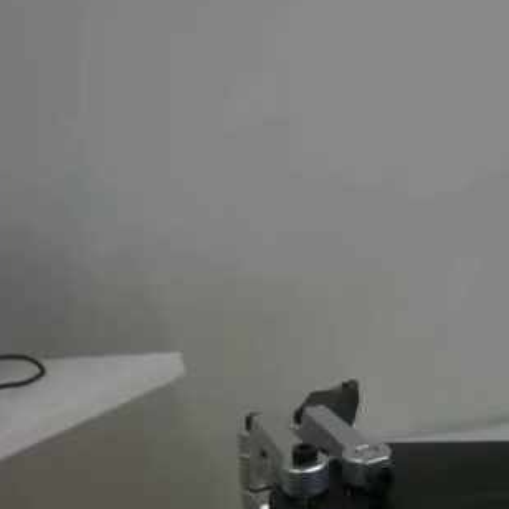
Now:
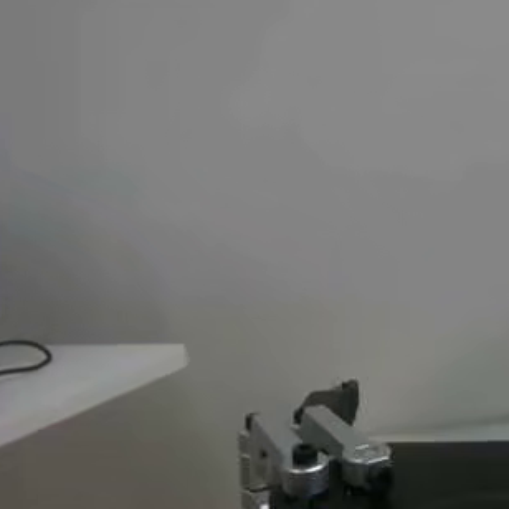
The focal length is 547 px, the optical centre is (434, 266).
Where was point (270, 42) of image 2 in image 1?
[259, 40]
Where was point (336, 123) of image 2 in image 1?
[330, 121]
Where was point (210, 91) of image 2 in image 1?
[200, 93]
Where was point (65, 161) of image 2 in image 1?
[53, 170]
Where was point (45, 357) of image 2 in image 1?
[38, 371]
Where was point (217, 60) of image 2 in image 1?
[206, 61]
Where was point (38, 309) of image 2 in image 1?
[31, 323]
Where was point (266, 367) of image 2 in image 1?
[267, 373]
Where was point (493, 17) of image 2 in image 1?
[486, 7]
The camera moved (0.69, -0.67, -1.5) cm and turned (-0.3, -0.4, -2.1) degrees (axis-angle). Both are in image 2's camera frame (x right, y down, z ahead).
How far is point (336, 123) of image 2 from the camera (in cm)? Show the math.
Match in image 1: (330, 121)
Lens distortion: small
Corrected for the turn = (330, 121) rotated by (0.3, 0.4, 2.1) degrees = (339, 114)
Shift in y = 114 - 123 = -9 px, too small to triangulate
Depth by eye ≈ 70.3 cm
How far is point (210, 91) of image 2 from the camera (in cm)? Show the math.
Match in image 1: (200, 93)
Lens distortion: small
Corrected for the turn = (200, 93) rotated by (0.3, 0.4, 2.1) degrees = (211, 82)
Shift in y = 82 - 91 = -9 px, too small to triangulate
Depth by eye ≈ 71.8 cm
